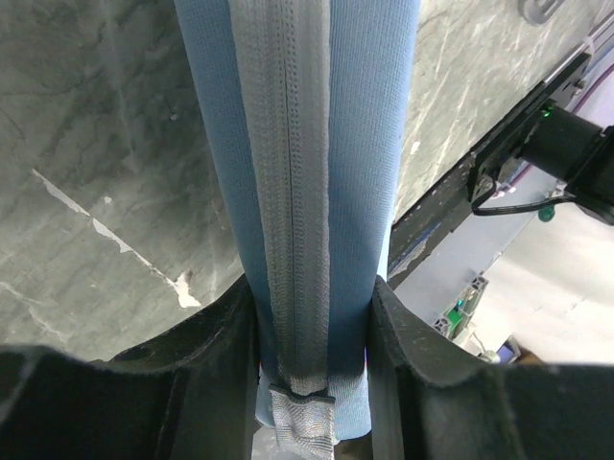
By my estimate, the point at x=145, y=61 is 13 cm from the camera.
By my estimate, the point at x=355, y=72 is 7 cm from the camera.
By my estimate, the point at x=312, y=187 is 8 cm from the camera.
